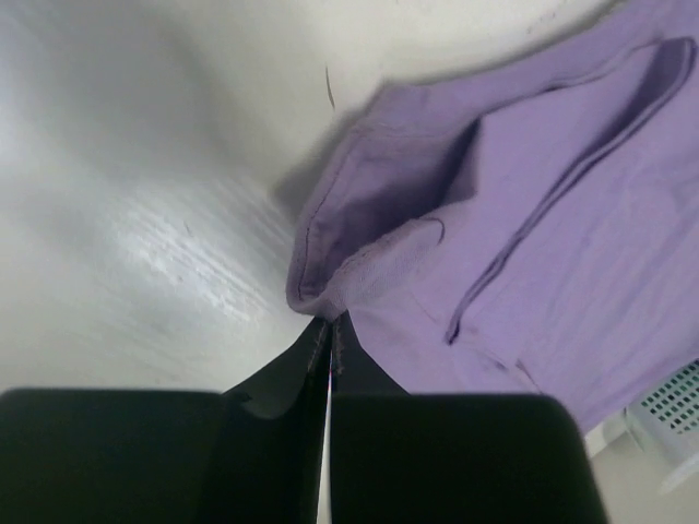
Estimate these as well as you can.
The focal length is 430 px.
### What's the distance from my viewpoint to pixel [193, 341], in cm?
18.4

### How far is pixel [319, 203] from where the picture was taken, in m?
0.164

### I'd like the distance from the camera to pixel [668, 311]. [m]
0.414

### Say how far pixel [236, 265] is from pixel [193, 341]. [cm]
4.2

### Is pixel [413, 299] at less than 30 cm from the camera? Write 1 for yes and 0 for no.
1

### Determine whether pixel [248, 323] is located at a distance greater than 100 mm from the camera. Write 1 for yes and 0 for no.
1

